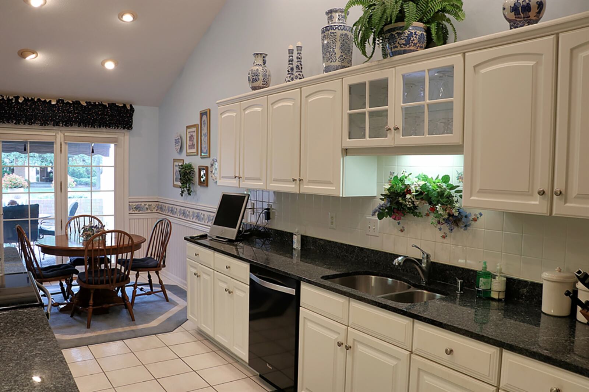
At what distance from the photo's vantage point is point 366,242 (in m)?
3.36

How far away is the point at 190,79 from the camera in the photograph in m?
5.96

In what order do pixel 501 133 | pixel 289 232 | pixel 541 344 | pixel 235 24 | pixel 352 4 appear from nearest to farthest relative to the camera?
1. pixel 541 344
2. pixel 501 133
3. pixel 352 4
4. pixel 289 232
5. pixel 235 24

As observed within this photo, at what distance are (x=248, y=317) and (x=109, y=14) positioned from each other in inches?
140

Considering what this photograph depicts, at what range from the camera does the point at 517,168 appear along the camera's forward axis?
207cm

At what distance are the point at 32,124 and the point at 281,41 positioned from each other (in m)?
3.75

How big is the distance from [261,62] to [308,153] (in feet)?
3.77

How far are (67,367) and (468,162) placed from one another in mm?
1836

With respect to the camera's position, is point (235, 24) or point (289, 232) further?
point (235, 24)

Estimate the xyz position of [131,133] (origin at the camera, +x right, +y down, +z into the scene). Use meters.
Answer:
(-2.32, -0.89, 6.85)

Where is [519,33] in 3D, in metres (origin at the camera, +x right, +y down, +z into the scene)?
(0.96, -0.69, 2.05)

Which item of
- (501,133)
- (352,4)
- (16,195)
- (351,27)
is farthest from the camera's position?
(16,195)

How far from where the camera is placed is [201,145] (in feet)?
18.4

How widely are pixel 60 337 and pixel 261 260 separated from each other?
2191 mm

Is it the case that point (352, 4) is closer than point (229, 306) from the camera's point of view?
Yes

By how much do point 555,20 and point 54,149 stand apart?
6155 millimetres

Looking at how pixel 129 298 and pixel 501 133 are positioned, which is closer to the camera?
pixel 501 133

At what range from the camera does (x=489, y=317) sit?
2.13 m

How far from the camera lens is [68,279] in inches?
208

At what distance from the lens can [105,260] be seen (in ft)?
15.2

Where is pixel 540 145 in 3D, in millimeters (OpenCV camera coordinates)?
(1019, -208, 1991)

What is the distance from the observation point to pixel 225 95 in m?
5.15

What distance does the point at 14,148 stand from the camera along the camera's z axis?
6145 mm
